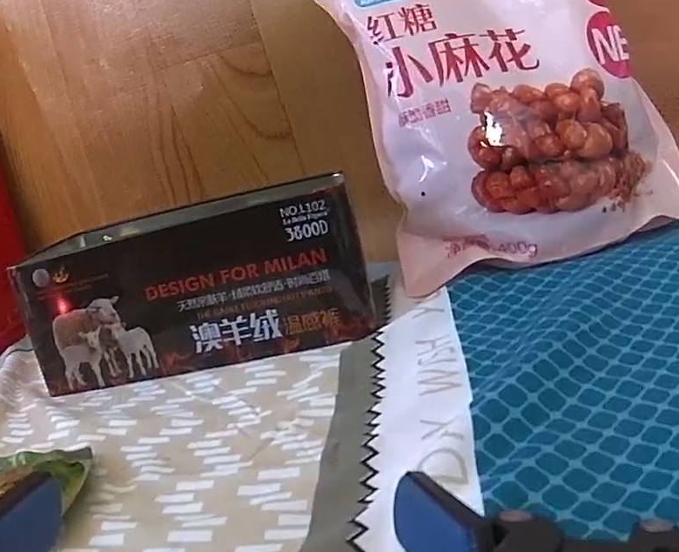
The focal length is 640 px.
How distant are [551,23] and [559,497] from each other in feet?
0.959

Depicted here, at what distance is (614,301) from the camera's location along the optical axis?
1.001ft

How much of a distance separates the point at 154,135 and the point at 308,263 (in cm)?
25.6

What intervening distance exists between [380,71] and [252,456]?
0.248m

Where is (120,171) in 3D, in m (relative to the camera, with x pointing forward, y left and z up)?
(0.544, 0.189, 0.094)

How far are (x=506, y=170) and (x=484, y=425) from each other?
0.192 meters

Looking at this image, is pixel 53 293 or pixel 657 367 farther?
pixel 53 293

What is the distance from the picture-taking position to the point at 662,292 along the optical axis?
0.304m

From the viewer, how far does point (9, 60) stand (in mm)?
516

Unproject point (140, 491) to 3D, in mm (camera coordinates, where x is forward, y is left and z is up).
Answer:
(237, 77, -85)

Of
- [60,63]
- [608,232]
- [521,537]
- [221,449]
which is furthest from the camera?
[60,63]

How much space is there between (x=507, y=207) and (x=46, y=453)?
28.5 centimetres

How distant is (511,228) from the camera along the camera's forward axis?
1.245 ft

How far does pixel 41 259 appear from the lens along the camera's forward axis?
0.344m

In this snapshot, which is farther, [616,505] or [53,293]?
[53,293]

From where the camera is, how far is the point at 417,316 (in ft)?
1.132

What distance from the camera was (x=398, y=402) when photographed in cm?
26.5

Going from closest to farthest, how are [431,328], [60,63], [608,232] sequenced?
1. [431,328]
2. [608,232]
3. [60,63]

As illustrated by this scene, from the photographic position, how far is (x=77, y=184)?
0.550 m

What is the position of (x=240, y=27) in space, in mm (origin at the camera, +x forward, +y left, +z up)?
(490, 73, 200)

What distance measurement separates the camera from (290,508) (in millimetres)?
212

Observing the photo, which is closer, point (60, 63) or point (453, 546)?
point (453, 546)

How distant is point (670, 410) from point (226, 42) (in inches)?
16.57
